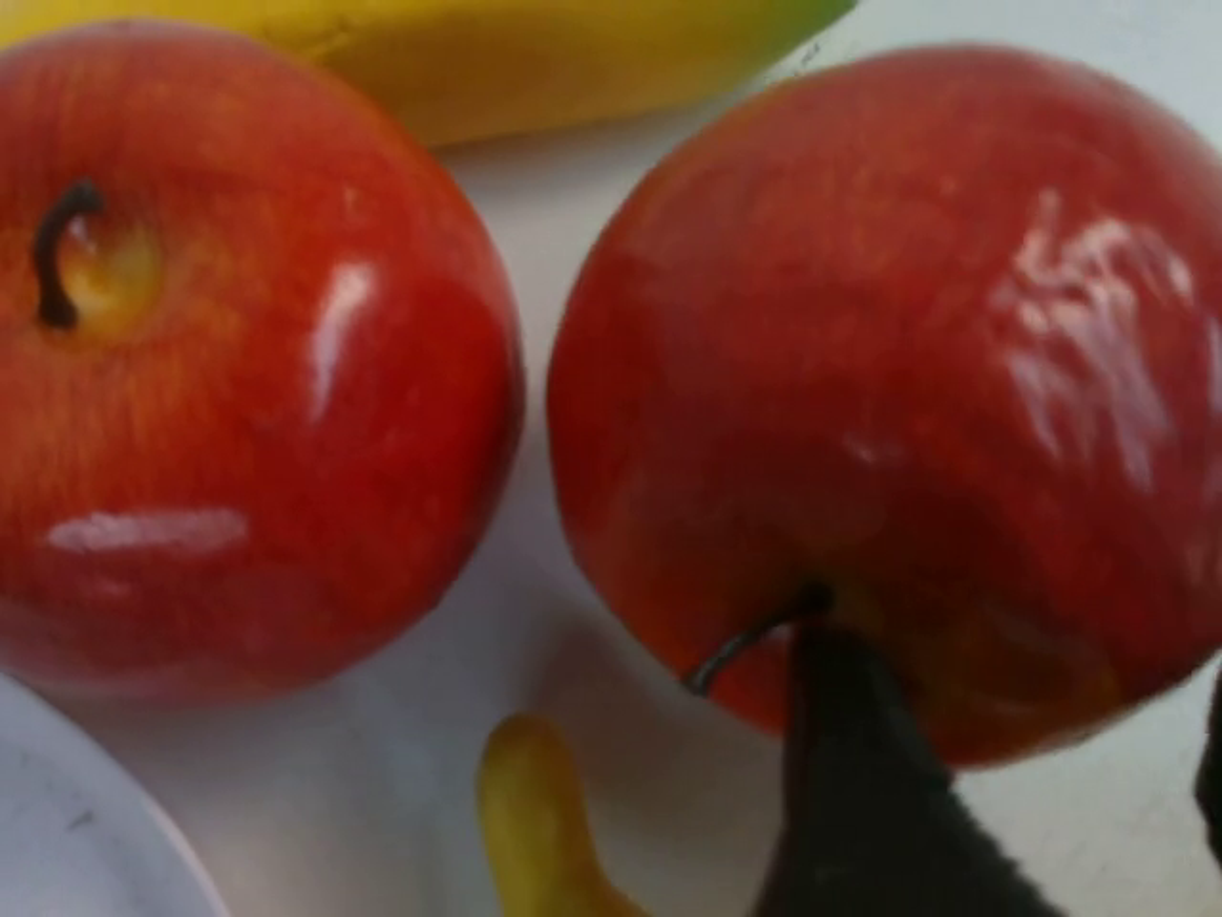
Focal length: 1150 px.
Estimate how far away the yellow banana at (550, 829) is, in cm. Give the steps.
Physical size ≈ 1.4 cm
Opposite edges: (490, 858), (585, 813)
Size in the image = √((585 - 490)² + (858 - 813)²) = 105 px
Distance from the camera = focal length · physical size / size in the image = 1150 · 1.4 / 105 = 15.3 cm
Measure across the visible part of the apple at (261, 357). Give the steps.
Physical size ≈ 7.4 cm
Opposite edges: (261, 44), (261, 696)
Size in the image = 696 - 44 = 652 px
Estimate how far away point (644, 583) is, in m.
0.119
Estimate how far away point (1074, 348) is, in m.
0.094
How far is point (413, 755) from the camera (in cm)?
17.6
